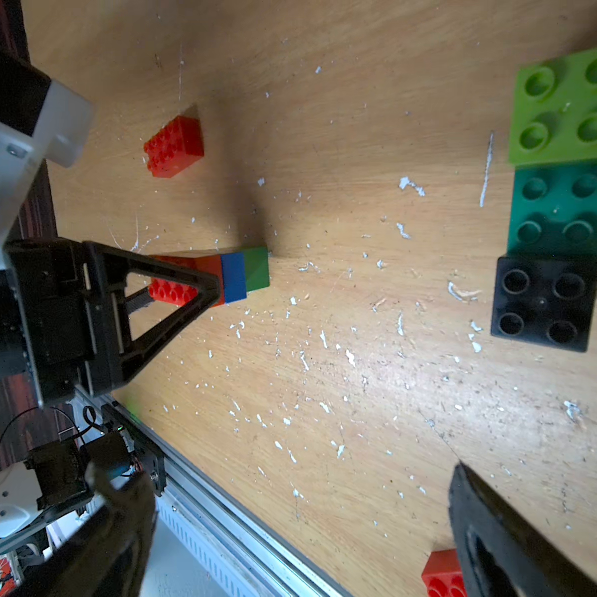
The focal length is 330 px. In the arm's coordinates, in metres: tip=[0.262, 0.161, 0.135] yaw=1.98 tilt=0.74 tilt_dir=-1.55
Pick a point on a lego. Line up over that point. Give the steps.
Lego: pixel (570, 102)
Where the gripper would land: (442, 354)
Offset right in the image: about 0.044 m
Offset up in the image: about 0.105 m
Image right, in the arm's axes = (cos(yaw), sin(yaw)) = (cos(1.98), sin(1.98)) = (-0.398, 0.917)
Image up, in the arm's axes = (-sin(yaw), cos(yaw)) = (-0.917, -0.398)
Move = offset right * image right + offset up * image up = 0.044 * (-0.398, 0.917) + 0.105 * (-0.917, -0.398) = (-0.114, -0.001) m
Target = tip + move = (0.262, 0.161) + (-0.114, -0.001) = (0.148, 0.160) m
Distance to move = sqrt((-0.114)^2 + (-0.001)^2) = 0.114 m
Already lined up (within 0.02 m)? 0.114 >= 0.02, so no
